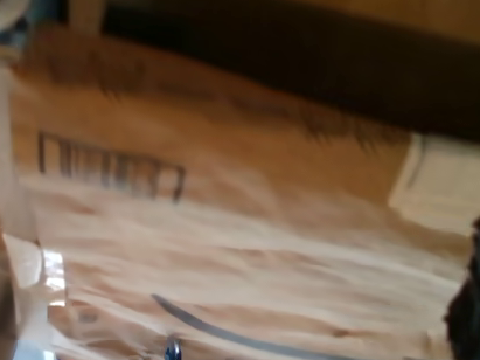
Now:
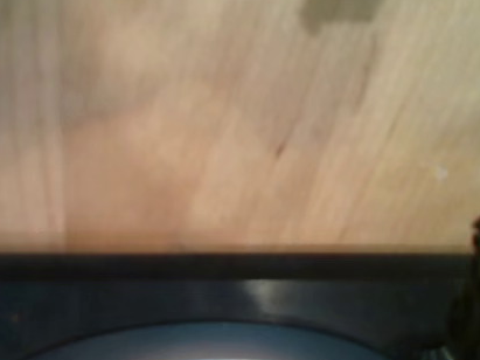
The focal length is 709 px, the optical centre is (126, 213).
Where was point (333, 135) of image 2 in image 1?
out of view
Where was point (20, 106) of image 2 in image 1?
out of view
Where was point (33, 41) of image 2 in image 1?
out of view
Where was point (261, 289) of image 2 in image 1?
out of view
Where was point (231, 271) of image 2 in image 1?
out of view
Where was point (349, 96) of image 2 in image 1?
out of view
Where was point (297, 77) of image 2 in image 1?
out of view
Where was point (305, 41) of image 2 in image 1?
out of view
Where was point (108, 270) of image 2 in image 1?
out of view
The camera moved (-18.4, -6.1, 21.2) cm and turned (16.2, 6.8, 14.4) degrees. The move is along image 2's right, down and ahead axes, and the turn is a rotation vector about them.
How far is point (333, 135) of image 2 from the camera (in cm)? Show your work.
Same point in image 1: out of view, so can't triangulate
Depth by eye ≈ 11.2 cm
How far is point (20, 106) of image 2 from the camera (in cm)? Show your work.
Same point in image 1: out of view, so can't triangulate
Depth by eye ≈ 10.6 cm
